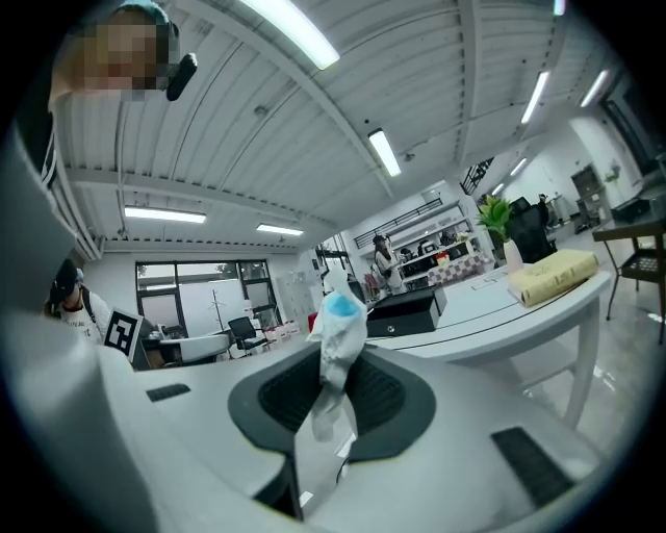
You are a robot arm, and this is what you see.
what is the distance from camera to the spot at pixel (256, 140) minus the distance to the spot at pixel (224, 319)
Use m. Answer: -2.01
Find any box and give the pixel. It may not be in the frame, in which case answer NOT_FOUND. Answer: (407, 310)
